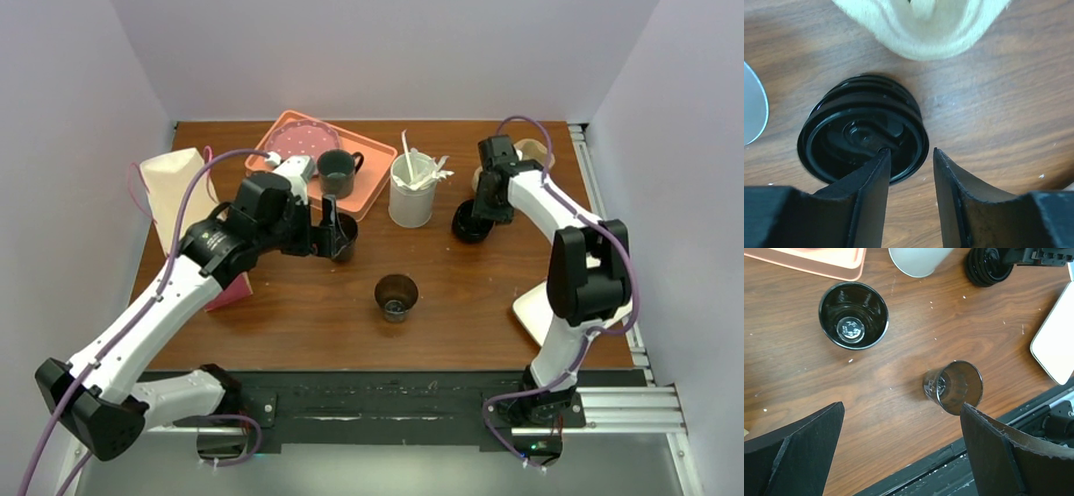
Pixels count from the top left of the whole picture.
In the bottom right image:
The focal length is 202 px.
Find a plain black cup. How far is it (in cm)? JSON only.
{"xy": [853, 316], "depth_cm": 34.2}
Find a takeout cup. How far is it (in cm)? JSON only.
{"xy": [953, 388], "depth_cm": 40.3}
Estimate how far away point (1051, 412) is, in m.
0.519
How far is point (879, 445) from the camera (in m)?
0.373
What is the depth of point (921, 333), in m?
0.401
